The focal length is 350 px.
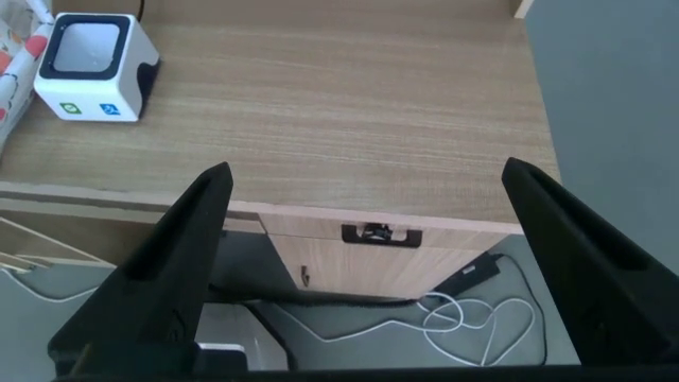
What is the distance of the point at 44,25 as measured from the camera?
39.0 cm

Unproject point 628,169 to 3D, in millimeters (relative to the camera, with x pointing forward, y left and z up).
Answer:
(1219, -1021, 77)

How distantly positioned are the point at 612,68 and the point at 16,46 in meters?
1.894

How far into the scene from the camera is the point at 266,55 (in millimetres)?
472

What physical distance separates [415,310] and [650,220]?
0.836 meters

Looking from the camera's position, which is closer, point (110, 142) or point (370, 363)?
point (110, 142)

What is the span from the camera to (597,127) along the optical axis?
1.306m

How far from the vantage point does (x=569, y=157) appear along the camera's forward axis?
1242 millimetres

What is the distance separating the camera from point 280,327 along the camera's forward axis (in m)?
1.021

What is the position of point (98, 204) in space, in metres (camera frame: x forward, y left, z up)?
(0.413, 0.288, -0.016)

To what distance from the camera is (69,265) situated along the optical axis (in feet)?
3.436

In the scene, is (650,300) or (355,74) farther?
(355,74)

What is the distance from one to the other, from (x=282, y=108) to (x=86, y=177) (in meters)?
0.233

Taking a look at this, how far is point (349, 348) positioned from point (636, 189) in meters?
1.102

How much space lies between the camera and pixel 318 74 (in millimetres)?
458

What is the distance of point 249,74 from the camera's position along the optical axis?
1.494 ft

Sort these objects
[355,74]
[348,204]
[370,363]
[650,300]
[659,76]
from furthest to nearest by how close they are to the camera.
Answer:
1. [659,76]
2. [370,363]
3. [355,74]
4. [348,204]
5. [650,300]
